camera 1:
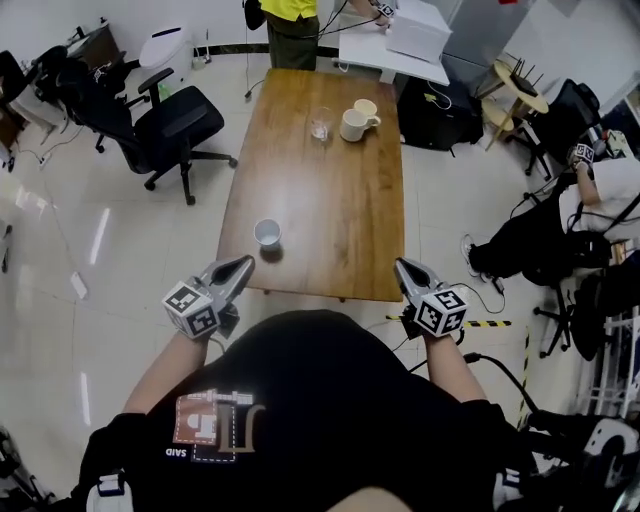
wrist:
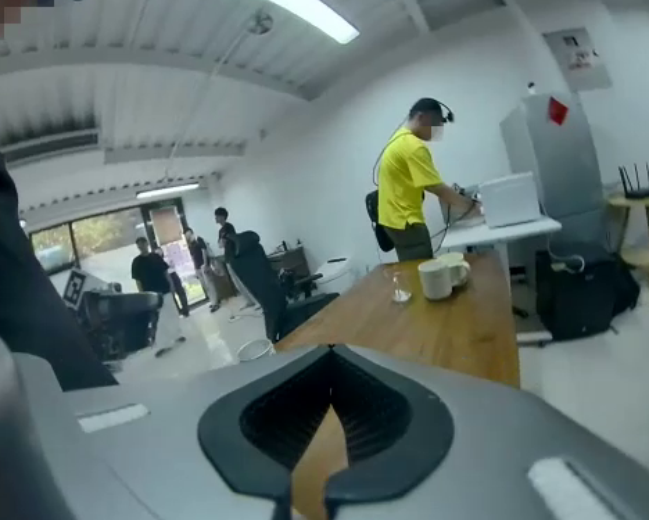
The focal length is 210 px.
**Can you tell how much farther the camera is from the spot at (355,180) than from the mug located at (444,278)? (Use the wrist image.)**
The spot at (355,180) is 184 cm farther back.

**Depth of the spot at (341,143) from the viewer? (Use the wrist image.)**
Roughly 231 cm.

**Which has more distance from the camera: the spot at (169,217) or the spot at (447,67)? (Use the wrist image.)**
The spot at (169,217), by depth.

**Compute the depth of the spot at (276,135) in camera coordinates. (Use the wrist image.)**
Somewhere near 293 cm.

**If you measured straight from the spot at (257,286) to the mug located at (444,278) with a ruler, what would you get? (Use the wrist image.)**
About 112 cm.

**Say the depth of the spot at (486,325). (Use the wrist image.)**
Maybe 38 cm.

